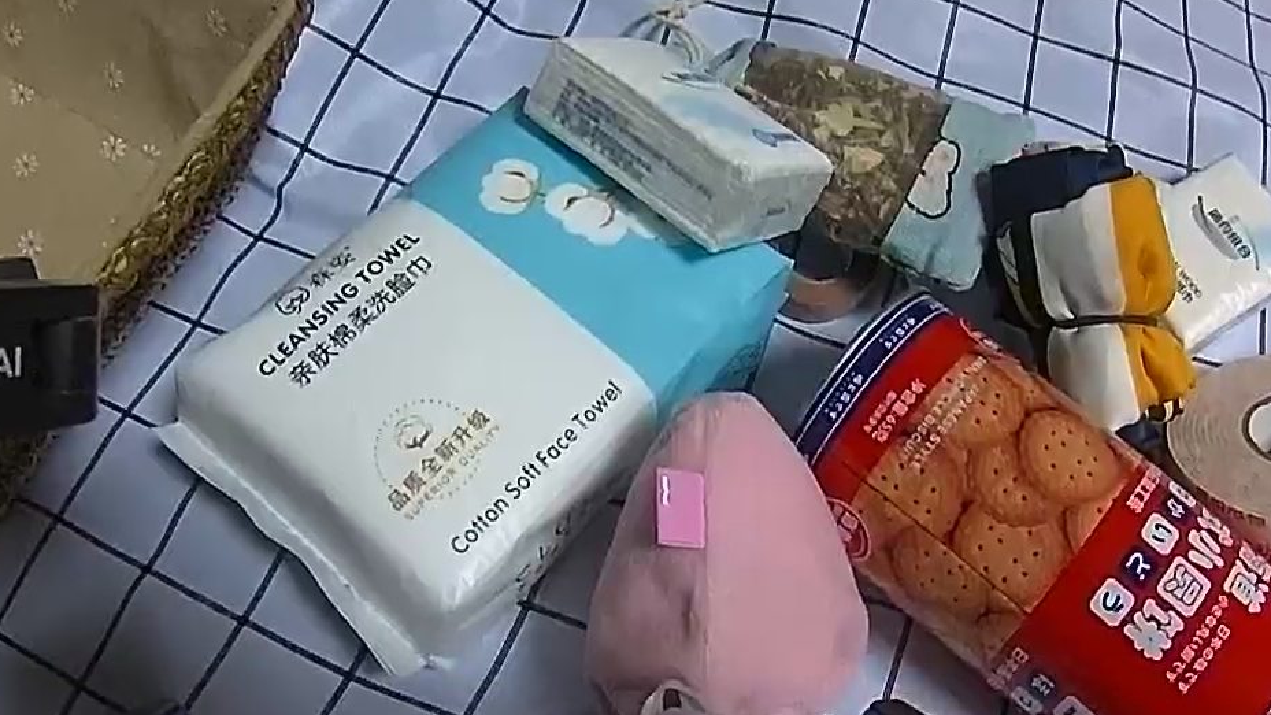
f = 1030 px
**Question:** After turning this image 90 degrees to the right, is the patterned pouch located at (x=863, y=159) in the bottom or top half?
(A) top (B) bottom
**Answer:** B

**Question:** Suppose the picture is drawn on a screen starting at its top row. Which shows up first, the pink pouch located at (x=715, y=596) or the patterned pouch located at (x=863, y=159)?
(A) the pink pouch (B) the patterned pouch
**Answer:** B

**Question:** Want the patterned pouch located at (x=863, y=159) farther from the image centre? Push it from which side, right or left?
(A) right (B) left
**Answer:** B

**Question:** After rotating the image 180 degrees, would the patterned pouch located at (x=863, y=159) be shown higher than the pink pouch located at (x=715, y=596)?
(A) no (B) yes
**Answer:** A

